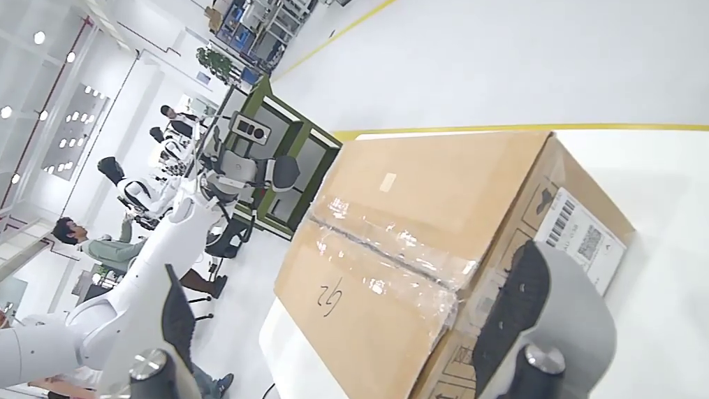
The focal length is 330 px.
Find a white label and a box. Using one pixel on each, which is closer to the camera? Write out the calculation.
White label: pixel (568, 228), depth ≈ 24.3 cm
Box: pixel (410, 233), depth ≈ 28.5 cm
Comparison: 24.3 < 28.5
Closer to the camera: white label
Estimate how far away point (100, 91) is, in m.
5.316
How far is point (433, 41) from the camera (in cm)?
205.3
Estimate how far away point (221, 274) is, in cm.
382.7
